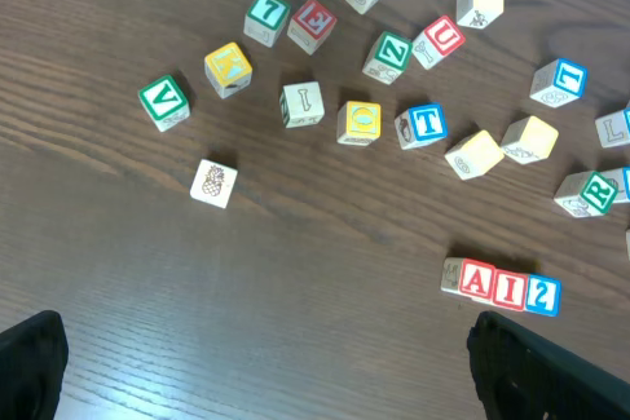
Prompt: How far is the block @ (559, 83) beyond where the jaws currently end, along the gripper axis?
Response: 0.314 m

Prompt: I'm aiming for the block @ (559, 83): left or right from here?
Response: right

